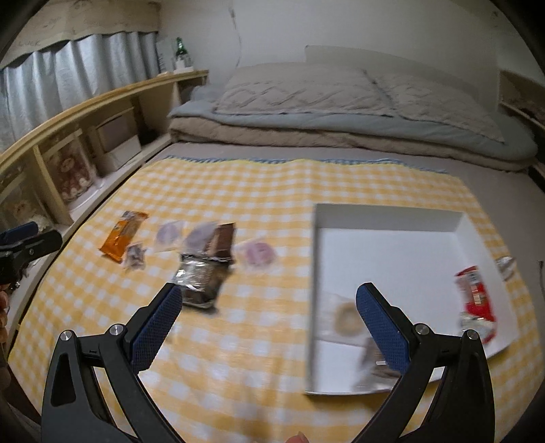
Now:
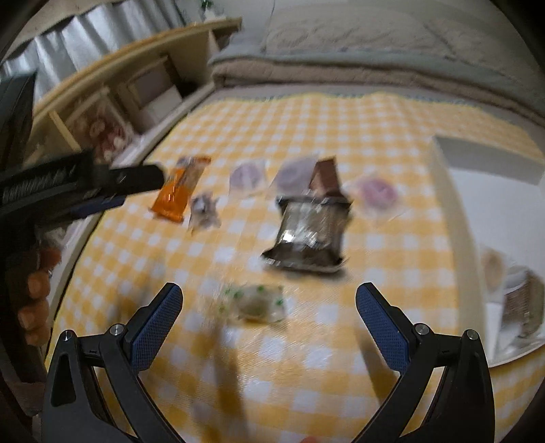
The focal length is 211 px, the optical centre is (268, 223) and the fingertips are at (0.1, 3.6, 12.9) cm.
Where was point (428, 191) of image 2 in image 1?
[305, 252]
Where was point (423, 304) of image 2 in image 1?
[272, 339]
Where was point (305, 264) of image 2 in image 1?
[187, 300]
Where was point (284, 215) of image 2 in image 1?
[181, 265]
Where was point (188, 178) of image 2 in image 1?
[129, 229]
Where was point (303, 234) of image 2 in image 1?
[187, 280]
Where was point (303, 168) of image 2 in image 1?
[206, 231]
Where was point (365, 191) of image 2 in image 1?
[249, 251]
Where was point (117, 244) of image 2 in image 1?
[74, 271]
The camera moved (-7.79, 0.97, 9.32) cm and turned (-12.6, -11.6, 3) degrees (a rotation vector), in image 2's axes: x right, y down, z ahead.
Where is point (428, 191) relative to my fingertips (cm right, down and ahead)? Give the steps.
In image 1: (305, 252)
Lens distortion: too large to triangulate
Depth ≈ 19.7 cm
Right of the camera ≈ 19.3 cm
Down from the camera ≈ -3.9 cm
Offset = (right, down, depth) - fingertips = (19.3, -3.9, 19.7) - (0.1, 3.6, 12.9) = (19.2, -7.5, 6.8) cm
Would the fingertips close on that exact spot? no
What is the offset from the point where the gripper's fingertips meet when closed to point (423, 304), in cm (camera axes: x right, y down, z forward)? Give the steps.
In image 1: (272, 339)
Lens distortion: too large to triangulate
Depth ≈ 13.5 cm
Right of the camera ≈ 13.4 cm
Down from the camera ≈ 6.9 cm
Offset = (right, down, depth) - fingertips = (13.4, 6.9, 13.5) - (0.1, 3.6, 12.9) = (13.3, 3.3, 0.6) cm
Would the fingertips close on that exact spot? no
